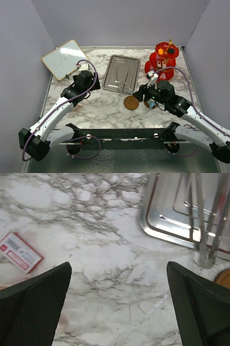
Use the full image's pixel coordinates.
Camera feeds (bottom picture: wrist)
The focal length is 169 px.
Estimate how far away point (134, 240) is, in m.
0.333
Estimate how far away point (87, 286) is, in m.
0.315
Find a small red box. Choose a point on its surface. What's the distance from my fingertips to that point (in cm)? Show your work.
Where the fingertips would meet: pixel (118, 265), depth ≈ 14.9 cm
Small red box: pixel (19, 252), depth ≈ 28.8 cm
Ahead = object depth − fingertip depth = 28.8 − 14.9 = 13.9 cm
Right of the fingertips ≈ -17.9 cm
Down from the fingertips ≈ -0.6 cm
Total distance = √(ahead² + right² + down²) = √(13.9² + (-17.9)² + (-0.6)²) = 22.7 cm
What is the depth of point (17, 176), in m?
0.310
